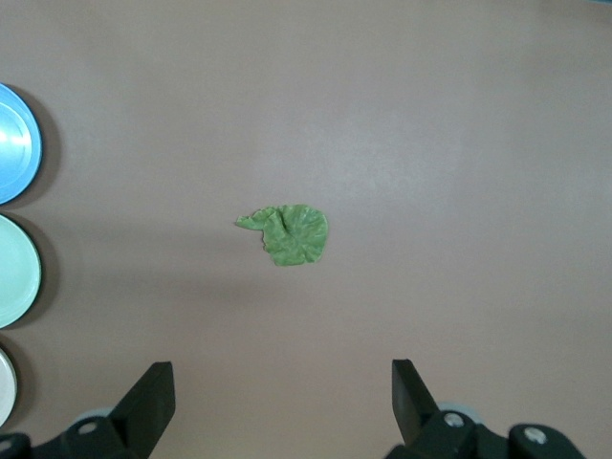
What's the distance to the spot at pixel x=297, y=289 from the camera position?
62.3 cm

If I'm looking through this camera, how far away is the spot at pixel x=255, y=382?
63.7 cm

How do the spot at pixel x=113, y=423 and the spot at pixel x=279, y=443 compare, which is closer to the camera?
The spot at pixel x=113, y=423

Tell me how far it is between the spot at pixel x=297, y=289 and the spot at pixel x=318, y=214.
13.0 cm

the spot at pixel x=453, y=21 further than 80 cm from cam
No

